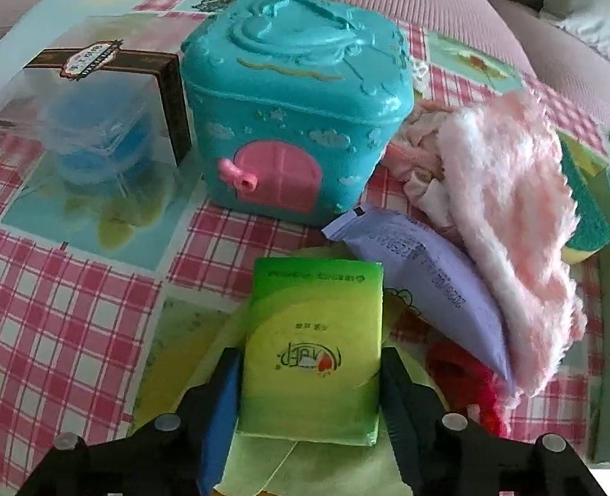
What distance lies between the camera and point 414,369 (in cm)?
12.9

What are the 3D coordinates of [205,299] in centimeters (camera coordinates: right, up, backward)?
(-4.3, -2.2, -14.5)

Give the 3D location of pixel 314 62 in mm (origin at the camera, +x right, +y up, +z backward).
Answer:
(3, 58, -97)

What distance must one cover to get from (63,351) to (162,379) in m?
0.051

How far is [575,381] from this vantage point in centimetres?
14.8

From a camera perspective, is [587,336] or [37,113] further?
[587,336]

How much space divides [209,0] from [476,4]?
1.477 feet

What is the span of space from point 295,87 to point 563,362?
0.197m

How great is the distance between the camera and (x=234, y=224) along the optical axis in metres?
0.165

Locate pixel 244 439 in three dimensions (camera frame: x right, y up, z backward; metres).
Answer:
(-0.023, -0.071, -0.115)

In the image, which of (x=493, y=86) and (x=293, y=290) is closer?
(x=293, y=290)

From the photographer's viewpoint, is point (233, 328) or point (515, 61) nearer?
point (233, 328)

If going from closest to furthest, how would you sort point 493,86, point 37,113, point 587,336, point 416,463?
point 416,463, point 37,113, point 587,336, point 493,86

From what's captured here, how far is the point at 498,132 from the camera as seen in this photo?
158mm

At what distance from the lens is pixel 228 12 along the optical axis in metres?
0.112

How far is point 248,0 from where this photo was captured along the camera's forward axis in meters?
0.118

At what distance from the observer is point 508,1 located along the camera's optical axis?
0.604 metres

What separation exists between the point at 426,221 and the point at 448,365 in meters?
0.076

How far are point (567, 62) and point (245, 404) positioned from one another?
0.696 metres

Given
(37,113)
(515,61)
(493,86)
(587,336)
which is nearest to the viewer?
(37,113)

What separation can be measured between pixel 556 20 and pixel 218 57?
876mm

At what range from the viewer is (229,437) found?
88 millimetres

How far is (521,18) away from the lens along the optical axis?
0.531 metres
